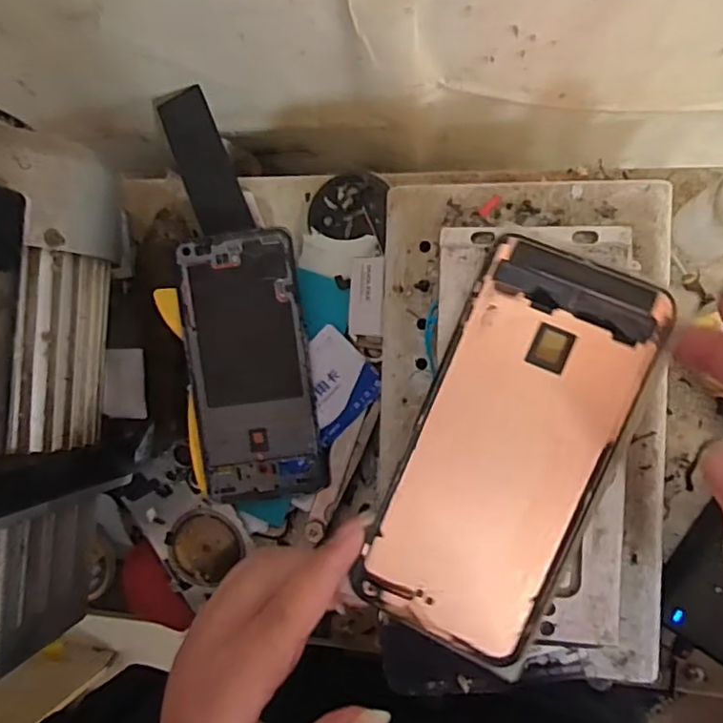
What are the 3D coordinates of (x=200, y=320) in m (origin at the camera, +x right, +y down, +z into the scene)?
(-0.099, -0.026, 0.368)

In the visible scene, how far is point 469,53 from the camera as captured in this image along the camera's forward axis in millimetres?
351

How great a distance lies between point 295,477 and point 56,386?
145 millimetres

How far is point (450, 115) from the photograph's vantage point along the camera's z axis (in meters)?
0.422

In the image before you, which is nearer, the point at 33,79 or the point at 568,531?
the point at 568,531

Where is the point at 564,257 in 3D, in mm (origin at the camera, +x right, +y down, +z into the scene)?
(80, -41, 235)

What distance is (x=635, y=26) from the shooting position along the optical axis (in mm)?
315

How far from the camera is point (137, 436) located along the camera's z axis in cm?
39.7

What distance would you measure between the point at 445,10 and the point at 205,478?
30.0 cm

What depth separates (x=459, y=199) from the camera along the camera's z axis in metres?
0.298

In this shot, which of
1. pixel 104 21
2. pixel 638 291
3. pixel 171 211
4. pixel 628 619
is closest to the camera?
pixel 638 291

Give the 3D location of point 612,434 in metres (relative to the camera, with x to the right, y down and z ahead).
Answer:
(0.097, 0.028, 0.231)

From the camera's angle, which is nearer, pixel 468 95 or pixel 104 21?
pixel 104 21

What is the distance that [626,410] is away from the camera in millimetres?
230

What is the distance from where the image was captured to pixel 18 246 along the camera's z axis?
0.955 ft

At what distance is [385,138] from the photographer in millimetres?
469

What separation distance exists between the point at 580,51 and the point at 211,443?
12.51 inches

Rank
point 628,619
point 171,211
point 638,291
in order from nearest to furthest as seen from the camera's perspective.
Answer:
point 638,291, point 628,619, point 171,211

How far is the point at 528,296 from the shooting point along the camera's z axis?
23.8 centimetres

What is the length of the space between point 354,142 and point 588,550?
35.1cm

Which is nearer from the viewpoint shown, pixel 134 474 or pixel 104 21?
pixel 104 21

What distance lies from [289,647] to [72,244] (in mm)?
225

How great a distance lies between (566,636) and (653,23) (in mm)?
304
